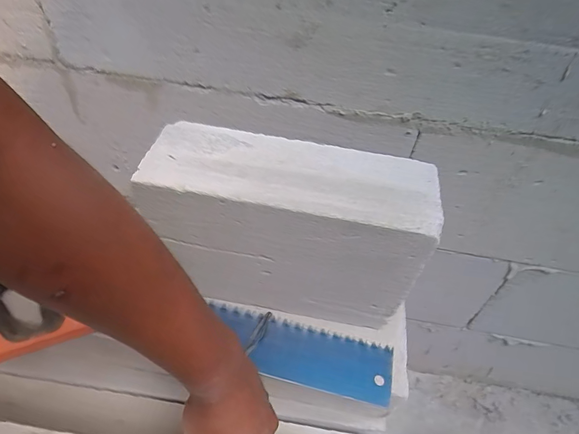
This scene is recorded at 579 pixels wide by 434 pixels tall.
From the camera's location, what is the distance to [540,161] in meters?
0.400

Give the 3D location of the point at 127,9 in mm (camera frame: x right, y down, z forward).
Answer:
(-157, -201, 371)

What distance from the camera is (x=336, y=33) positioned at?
0.349 m

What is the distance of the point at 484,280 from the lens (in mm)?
560

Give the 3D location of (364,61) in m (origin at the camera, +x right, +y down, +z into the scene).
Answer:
(0.071, -0.147, 0.363)

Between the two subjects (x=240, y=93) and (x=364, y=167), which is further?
(x=240, y=93)

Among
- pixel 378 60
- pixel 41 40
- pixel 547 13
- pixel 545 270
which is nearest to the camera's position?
pixel 547 13

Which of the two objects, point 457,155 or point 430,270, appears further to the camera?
point 430,270

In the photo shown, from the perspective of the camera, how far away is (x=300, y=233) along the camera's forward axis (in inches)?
14.24

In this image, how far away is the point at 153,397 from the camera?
19.79 inches

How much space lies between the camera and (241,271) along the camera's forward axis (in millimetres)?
430

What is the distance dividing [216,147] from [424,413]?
70.4 centimetres

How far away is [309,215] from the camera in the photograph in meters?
0.340

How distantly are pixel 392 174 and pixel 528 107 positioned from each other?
0.138m

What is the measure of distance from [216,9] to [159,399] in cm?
46.7

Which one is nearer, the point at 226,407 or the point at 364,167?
the point at 226,407

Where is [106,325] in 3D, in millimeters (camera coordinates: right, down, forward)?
(-122, 73, 256)

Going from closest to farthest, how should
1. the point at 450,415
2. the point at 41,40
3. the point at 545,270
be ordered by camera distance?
the point at 41,40
the point at 545,270
the point at 450,415

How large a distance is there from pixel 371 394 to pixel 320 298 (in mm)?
119

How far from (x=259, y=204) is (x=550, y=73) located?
27.6 centimetres

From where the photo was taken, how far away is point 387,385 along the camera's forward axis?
43.2 cm

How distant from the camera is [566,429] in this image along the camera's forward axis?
75.1 cm

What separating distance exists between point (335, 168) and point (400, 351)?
0.793 feet
